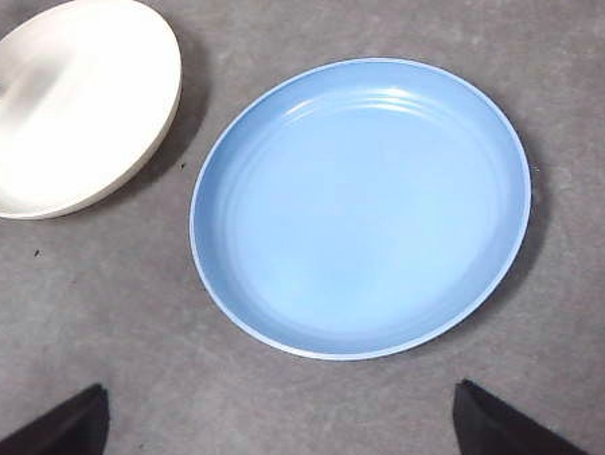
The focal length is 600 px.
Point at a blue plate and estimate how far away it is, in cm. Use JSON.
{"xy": [363, 205], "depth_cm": 37.4}
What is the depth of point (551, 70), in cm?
38.4
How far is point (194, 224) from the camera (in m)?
0.376
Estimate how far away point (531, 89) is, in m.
0.383
